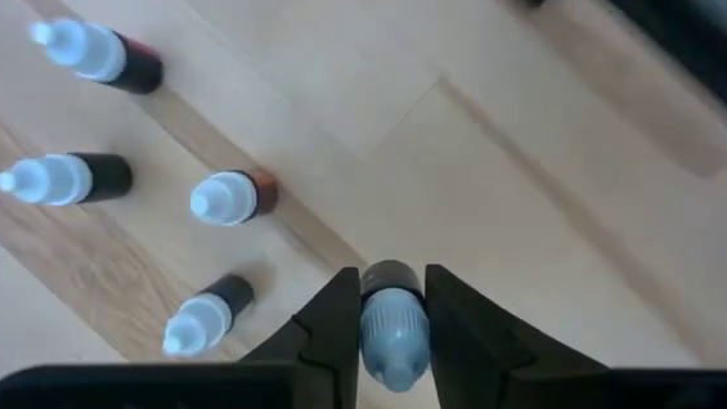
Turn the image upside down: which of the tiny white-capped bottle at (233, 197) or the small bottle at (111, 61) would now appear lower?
the small bottle
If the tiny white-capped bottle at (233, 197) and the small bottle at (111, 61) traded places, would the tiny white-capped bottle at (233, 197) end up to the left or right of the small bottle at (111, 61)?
left
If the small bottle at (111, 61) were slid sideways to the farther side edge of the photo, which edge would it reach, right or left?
right
